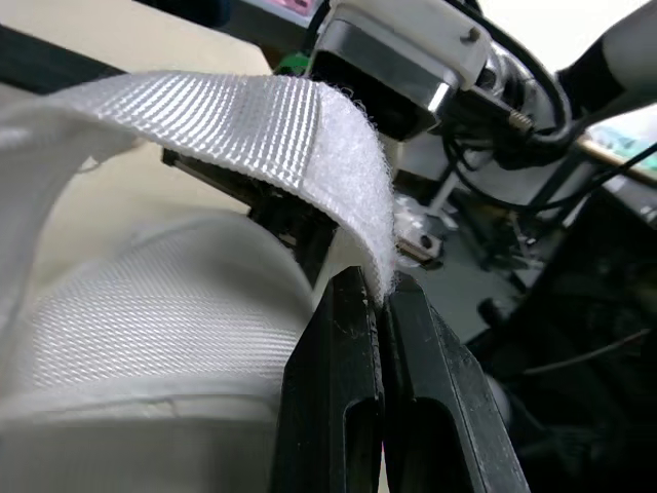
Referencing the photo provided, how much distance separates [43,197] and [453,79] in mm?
102

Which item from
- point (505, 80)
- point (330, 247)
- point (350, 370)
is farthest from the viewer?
point (505, 80)

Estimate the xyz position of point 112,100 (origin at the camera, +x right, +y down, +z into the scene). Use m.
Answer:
(-0.037, -0.025, 0.068)

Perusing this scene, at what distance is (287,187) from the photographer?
70 mm

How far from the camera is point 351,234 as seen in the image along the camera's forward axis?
0.247 feet

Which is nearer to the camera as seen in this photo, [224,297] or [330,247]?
[224,297]

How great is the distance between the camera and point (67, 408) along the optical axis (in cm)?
7.5

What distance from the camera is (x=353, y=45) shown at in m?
0.101

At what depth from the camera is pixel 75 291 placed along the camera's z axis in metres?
0.088

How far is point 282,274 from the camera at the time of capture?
11.4 centimetres

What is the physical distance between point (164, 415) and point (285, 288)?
4.5cm

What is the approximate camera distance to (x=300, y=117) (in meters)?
0.078

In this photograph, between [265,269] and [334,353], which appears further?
[265,269]

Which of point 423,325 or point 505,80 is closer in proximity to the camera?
point 423,325

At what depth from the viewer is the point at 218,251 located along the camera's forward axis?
10.9 cm

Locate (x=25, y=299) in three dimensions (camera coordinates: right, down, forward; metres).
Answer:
(-0.068, 0.012, 0.089)

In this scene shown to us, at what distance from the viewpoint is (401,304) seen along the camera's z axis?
2.82 inches

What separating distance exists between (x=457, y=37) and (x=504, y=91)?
6.67 inches

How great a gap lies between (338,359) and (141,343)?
4.5 cm

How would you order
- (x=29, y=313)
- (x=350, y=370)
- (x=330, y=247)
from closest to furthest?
(x=350, y=370), (x=29, y=313), (x=330, y=247)

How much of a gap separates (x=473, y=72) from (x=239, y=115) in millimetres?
64

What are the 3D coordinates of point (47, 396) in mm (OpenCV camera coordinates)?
(-53, 28, 75)

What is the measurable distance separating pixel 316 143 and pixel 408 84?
0.040 metres
